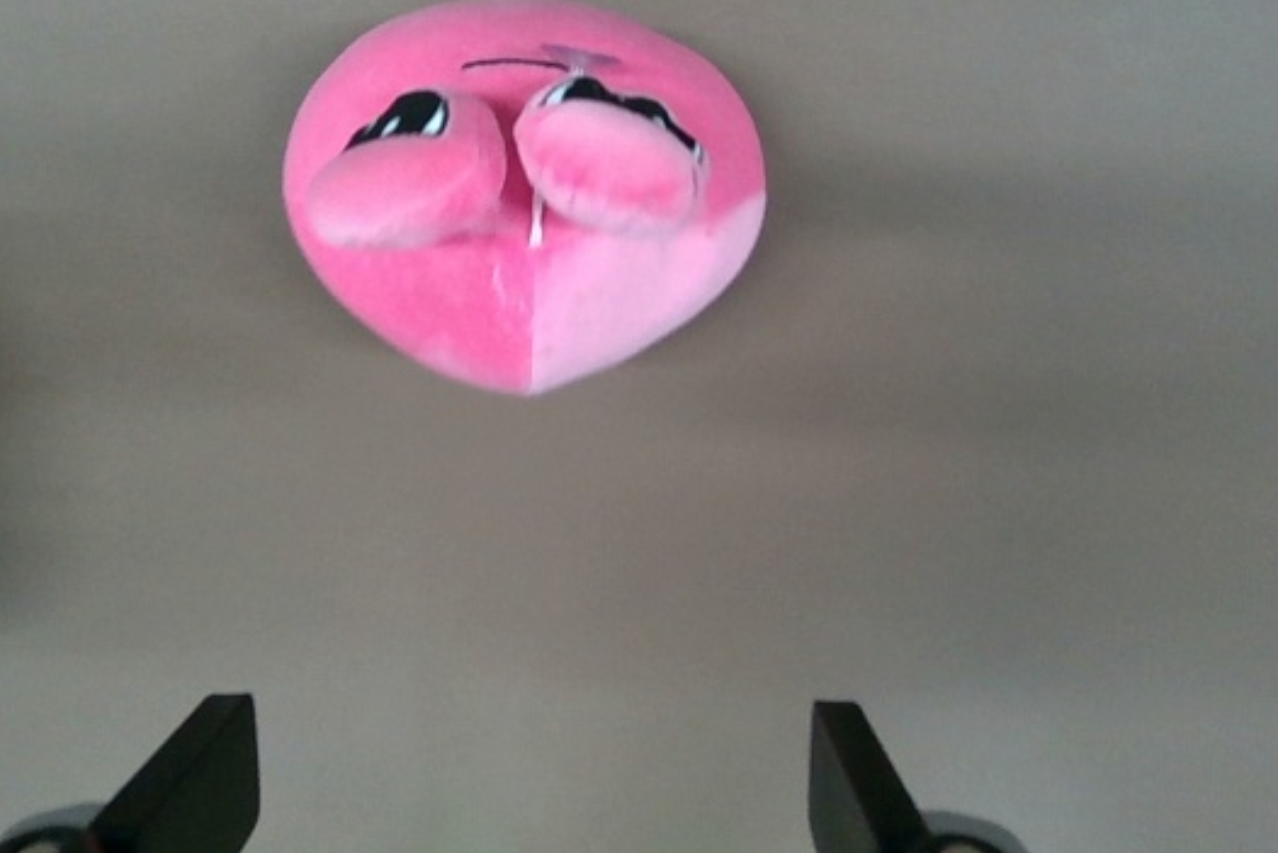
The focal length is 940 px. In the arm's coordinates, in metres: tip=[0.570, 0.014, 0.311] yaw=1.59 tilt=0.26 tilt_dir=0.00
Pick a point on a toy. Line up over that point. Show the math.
Toy: at (577, 181)
Spot straight below the gripper: (572, 347)
Gap right in the picture ~ 0.004 m
Gap up in the picture ~ 0.071 m
Picture right, in the arm's axes = (cos(yaw), sin(yaw)) = (cos(1.59), sin(1.59)) = (-0.019, 1.000)
Picture up, in the arm's axes = (-sin(yaw), cos(yaw)) = (-1.000, -0.019)
Move = gap right * picture right + gap up * picture up = 0.004 * (-0.019, 1.000) + 0.071 * (-1.000, -0.019) = (-0.071, 0.003) m
New position = tip + move = (0.570, 0.014) + (-0.071, 0.003) = (0.499, 0.017) m
Length of the move = sqrt((-0.071)**2 + 0.003**2) = 0.071 m
Lined up to begin with (within 0.02 m)? 0.071 >= 0.02, so no
